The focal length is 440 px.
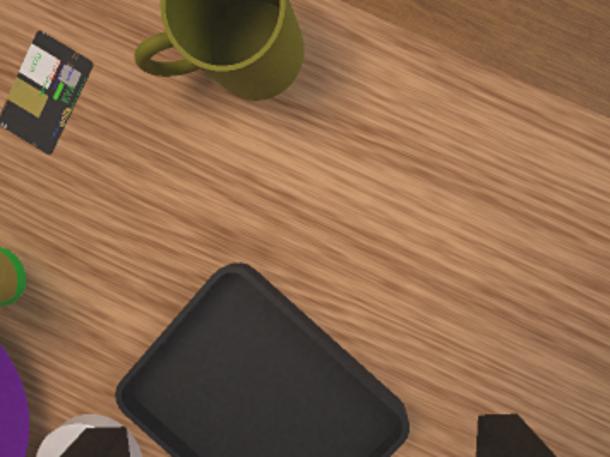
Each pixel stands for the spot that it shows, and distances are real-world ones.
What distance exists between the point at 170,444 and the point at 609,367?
0.36m

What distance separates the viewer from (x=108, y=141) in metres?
0.37

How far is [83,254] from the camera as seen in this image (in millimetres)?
385

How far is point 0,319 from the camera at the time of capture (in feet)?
1.31

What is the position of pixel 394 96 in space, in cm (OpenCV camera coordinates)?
(6.9, -10.1, 34.2)

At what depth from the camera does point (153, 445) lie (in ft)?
1.28

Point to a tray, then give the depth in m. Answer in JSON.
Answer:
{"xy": [263, 406], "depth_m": 0.371}

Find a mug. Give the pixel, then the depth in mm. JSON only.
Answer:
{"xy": [227, 19], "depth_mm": 350}

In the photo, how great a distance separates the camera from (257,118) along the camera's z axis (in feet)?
1.17

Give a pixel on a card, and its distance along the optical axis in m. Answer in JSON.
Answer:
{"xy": [45, 93], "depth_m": 0.377}

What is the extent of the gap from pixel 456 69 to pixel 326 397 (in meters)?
0.28

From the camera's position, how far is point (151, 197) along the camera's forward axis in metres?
0.37

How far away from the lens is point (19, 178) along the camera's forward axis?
0.39 meters

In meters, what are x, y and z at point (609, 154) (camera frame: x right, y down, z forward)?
(0.227, -0.055, 0.325)

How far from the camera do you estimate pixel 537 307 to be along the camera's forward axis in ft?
1.11

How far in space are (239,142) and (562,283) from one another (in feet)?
0.91
